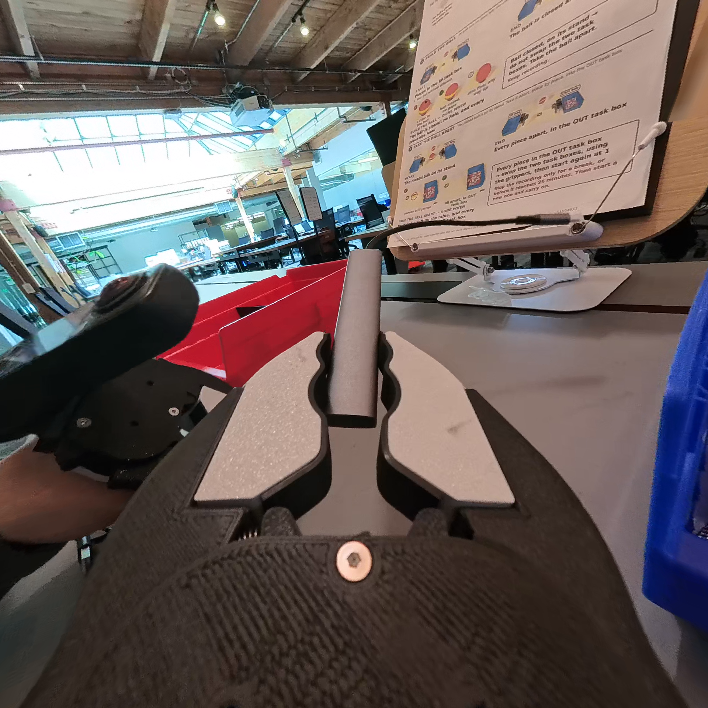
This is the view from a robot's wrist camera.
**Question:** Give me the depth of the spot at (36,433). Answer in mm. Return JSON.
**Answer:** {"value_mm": 141}

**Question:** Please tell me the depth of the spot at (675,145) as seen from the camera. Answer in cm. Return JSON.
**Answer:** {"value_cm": 24.7}

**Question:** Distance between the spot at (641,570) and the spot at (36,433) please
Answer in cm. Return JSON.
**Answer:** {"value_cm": 28.4}

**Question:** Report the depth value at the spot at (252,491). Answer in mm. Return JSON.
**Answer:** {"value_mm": 65}

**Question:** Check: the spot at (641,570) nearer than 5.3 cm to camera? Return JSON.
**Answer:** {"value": false}

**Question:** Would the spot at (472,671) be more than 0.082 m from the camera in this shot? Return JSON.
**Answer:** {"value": false}

